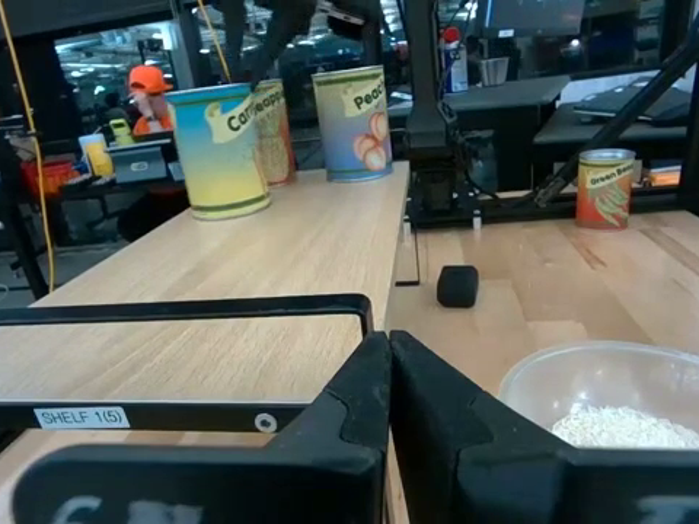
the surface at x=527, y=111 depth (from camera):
106.0 centimeters.
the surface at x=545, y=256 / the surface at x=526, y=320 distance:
16.9 centimeters.
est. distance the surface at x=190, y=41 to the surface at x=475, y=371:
351.7 centimeters.
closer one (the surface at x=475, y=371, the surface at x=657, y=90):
The surface at x=475, y=371.
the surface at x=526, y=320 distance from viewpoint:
46.0 centimeters.
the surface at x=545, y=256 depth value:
59.7 centimeters.
